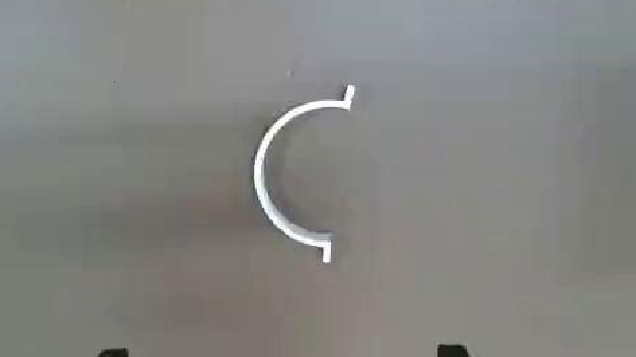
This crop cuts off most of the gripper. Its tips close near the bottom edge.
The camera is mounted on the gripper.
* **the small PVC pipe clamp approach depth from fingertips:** 16.5 inches
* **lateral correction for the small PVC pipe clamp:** Right: 0.4 inches
